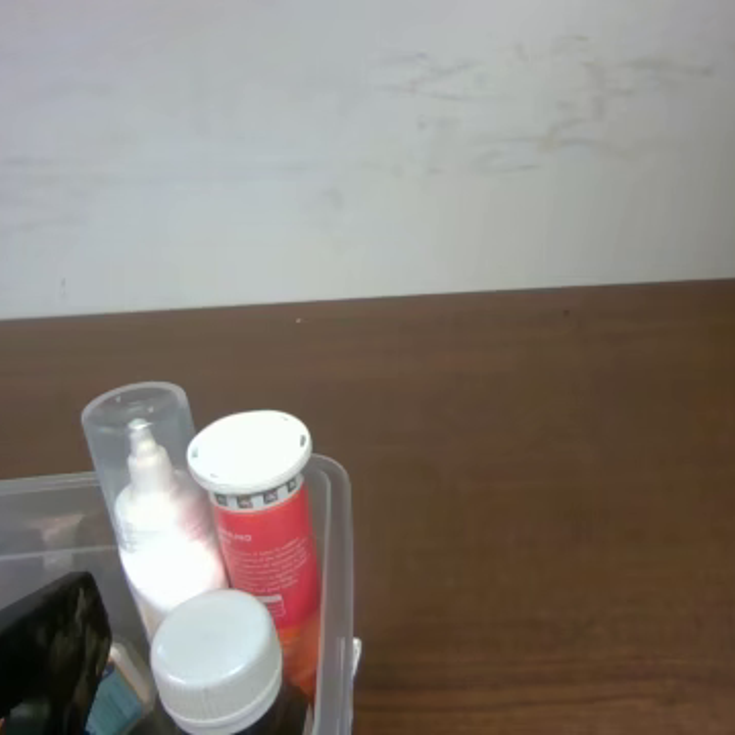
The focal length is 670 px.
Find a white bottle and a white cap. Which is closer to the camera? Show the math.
White bottle: pixel (174, 570), depth ≈ 19.9 cm
White cap: pixel (215, 650), depth ≈ 15.8 cm
Depths: 15.8 < 19.9
Closer: white cap
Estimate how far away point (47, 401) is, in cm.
50.0
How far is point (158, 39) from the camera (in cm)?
53.1
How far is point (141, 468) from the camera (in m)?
0.195
